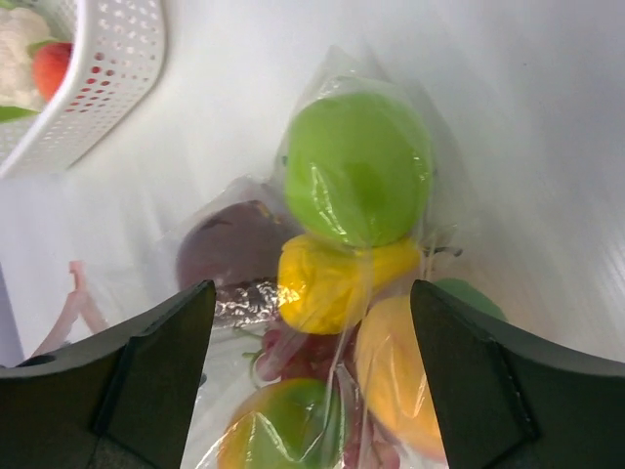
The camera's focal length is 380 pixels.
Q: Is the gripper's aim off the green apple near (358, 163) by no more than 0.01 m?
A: no
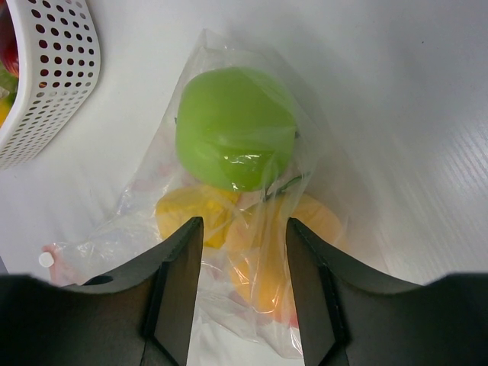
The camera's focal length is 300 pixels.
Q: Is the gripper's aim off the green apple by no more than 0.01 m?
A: no
